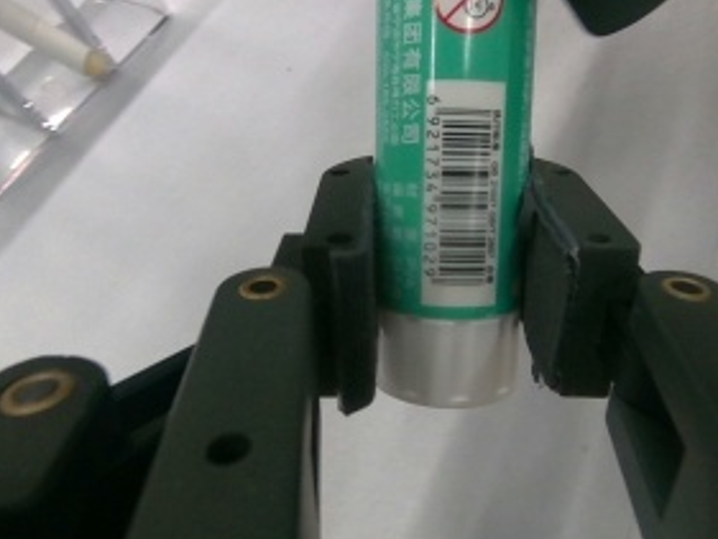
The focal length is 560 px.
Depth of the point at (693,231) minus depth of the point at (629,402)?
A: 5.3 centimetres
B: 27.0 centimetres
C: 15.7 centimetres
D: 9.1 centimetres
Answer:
D
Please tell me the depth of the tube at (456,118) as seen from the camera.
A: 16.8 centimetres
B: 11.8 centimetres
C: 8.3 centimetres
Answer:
C
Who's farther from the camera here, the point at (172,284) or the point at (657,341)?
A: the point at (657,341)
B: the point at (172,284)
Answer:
B
